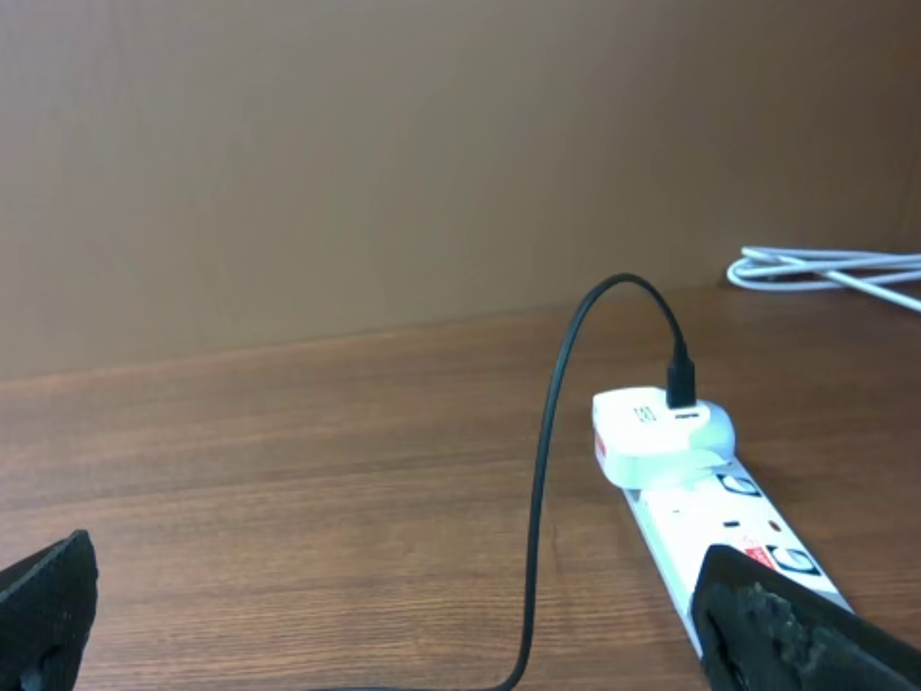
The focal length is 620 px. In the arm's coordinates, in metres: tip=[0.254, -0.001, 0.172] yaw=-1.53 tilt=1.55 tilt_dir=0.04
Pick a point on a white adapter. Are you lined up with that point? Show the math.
White adapter: at (664, 450)
Where the gripper would land if lowered straight down: below the picture
Error right in the picture ≈ 0.120 m
Error up in the picture ≈ 0.198 m
Picture right, in the arm's axes = (cos(yaw), sin(yaw)) = (cos(-1.53), sin(-1.53)) = (0.041, -0.999)
Picture up, in the arm's axes = (-sin(yaw), cos(yaw)) = (0.999, 0.041)
Move = error right * picture right + error up * picture up = 0.120 * (0.041, -0.999) + 0.198 * (0.999, 0.041) = (0.203, -0.112) m
New position = tip + move = (0.254, -0.001) + (0.203, -0.112) = (0.457, -0.113) m
Distance to move = sqrt(0.203^2 + (-0.112)^2) = 0.232 m
Lined up (within 0.02 m)? 0.232 >= 0.02, so no
